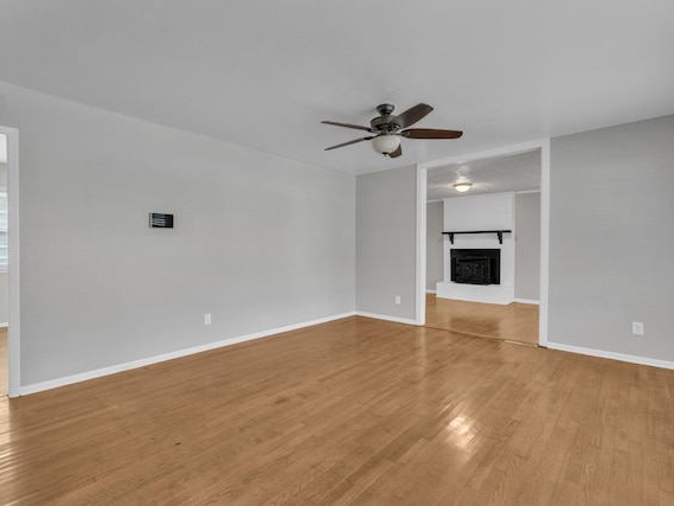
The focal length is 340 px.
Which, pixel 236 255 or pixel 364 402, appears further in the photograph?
pixel 236 255

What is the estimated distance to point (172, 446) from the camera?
1.96 metres

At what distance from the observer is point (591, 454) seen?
1.96 meters

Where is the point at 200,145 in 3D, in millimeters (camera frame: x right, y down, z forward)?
(-1540, -1214, 3716)

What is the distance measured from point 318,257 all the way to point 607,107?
372 cm

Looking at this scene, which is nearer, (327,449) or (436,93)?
(327,449)

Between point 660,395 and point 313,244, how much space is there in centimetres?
397

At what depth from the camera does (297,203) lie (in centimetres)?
488

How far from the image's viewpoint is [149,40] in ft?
6.64

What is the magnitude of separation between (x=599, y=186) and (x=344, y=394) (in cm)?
347

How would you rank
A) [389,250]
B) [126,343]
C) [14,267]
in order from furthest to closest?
[389,250] → [126,343] → [14,267]

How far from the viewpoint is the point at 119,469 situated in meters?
1.74

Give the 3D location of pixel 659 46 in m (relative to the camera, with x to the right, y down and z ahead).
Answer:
(2.05, -1.31, 2.22)

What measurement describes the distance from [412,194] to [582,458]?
12.4 ft

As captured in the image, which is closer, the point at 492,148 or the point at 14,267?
the point at 14,267

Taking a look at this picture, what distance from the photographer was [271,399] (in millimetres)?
2587

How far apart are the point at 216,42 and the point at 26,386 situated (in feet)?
9.88

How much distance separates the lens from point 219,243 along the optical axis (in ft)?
12.8

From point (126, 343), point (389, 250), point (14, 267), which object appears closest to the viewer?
point (14, 267)

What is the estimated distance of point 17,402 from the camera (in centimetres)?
247

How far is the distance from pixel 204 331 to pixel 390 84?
10.3 feet

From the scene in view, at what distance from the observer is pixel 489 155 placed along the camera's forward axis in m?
4.36

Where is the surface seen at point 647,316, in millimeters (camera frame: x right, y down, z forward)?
(3085, 638, 3465)
